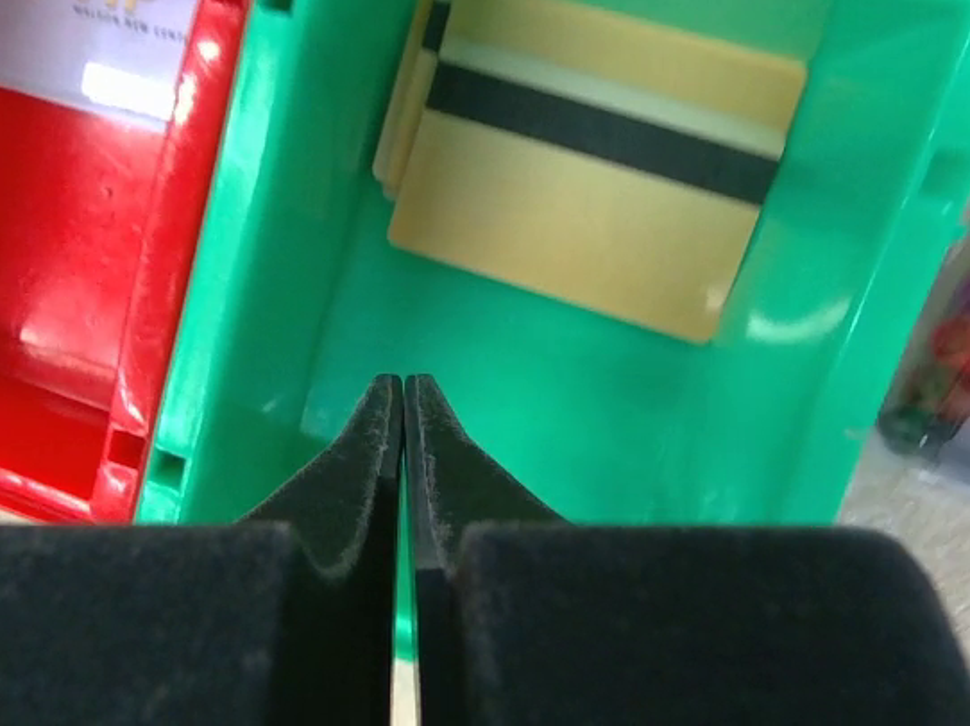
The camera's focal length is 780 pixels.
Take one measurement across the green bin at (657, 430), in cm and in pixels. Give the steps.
Actual span ≈ 11.8 cm
Edge pixels: (222, 150), (918, 309)
Span in the image = √((918 - 222)² + (309 - 150)²) = 714 px
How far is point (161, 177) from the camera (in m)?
0.140
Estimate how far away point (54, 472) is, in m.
0.198
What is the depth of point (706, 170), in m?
0.188
